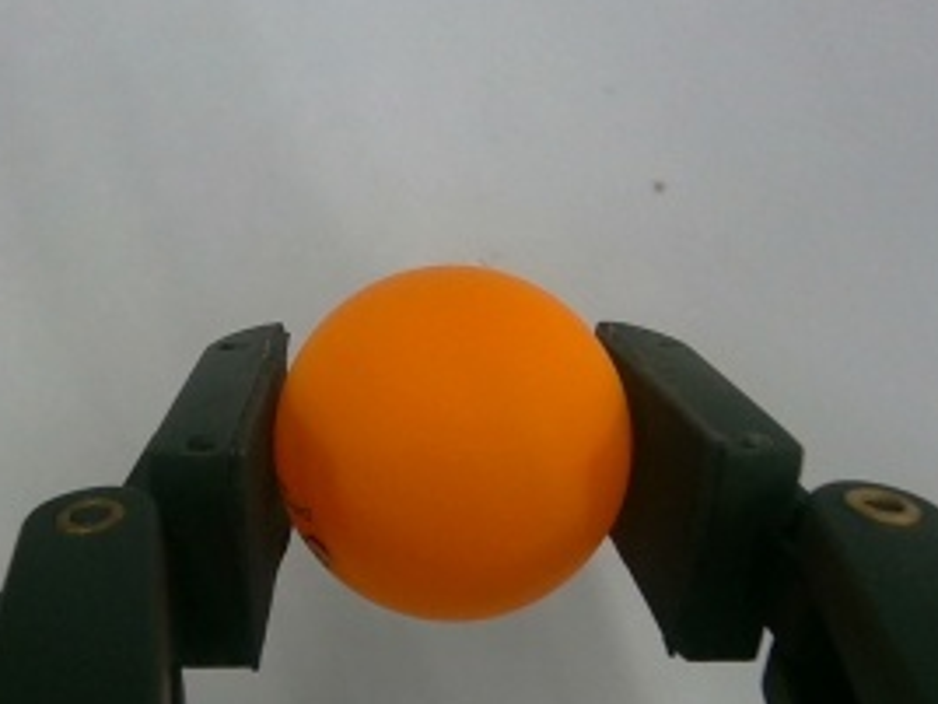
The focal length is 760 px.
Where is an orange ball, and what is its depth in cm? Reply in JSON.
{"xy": [453, 422], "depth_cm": 8.4}
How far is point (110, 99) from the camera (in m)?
0.167
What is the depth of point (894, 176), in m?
0.148
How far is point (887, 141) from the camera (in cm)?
14.8
